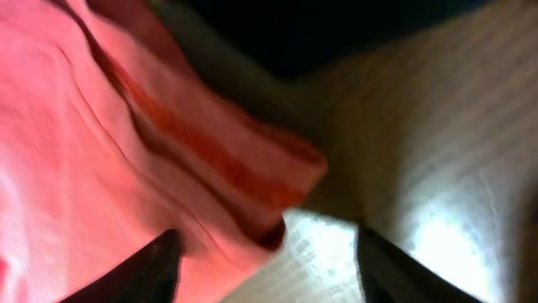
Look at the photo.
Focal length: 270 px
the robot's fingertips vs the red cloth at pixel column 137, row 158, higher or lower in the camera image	lower
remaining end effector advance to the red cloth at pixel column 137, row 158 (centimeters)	1.9
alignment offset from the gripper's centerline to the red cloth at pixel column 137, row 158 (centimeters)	4.8 left, 2.6 up
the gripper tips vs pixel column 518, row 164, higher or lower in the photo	lower
